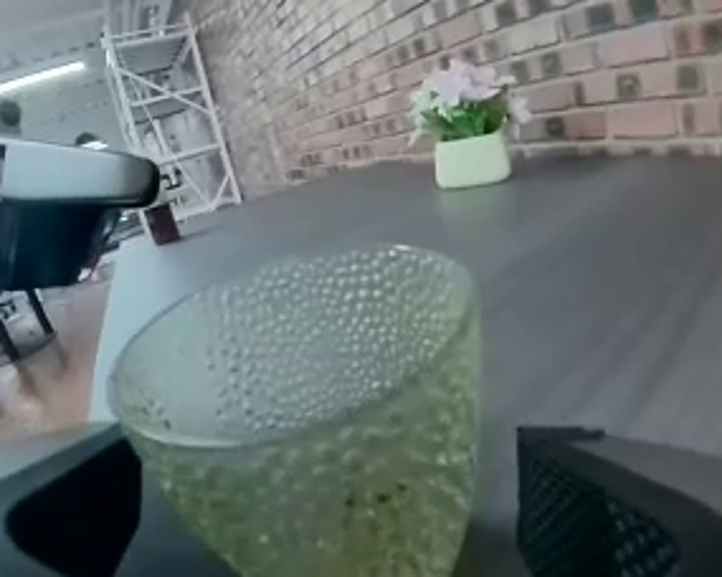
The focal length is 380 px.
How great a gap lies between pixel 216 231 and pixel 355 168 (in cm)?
64.8

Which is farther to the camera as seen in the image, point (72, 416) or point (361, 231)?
point (72, 416)

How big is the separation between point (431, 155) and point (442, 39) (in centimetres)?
30.1

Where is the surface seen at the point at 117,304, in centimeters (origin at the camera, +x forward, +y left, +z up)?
(44.7, 31.8, -2.8)

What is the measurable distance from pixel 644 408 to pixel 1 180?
12.42 inches

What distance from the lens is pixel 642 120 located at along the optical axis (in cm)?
53.1

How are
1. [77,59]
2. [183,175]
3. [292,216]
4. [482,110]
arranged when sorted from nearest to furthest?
[482,110]
[292,216]
[183,175]
[77,59]

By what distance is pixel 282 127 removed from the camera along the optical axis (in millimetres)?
1651

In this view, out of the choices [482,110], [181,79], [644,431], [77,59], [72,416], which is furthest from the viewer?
[77,59]

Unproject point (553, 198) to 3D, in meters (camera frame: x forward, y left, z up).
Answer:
(0.445, -0.241, 0.107)

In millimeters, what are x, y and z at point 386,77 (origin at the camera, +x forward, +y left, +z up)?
(975, -80, 590)

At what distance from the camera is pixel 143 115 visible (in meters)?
2.232

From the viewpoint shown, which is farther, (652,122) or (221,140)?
(221,140)

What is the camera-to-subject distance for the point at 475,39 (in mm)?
709

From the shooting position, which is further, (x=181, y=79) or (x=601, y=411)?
(x=181, y=79)

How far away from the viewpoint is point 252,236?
0.629m

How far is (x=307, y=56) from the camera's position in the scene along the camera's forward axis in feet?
4.049

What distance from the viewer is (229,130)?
91.62 inches

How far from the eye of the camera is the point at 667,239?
0.275 m

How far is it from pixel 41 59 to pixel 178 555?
583.0 cm

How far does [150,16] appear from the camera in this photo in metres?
3.010

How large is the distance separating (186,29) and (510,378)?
2.942 meters

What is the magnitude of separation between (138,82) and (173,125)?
1.086 meters
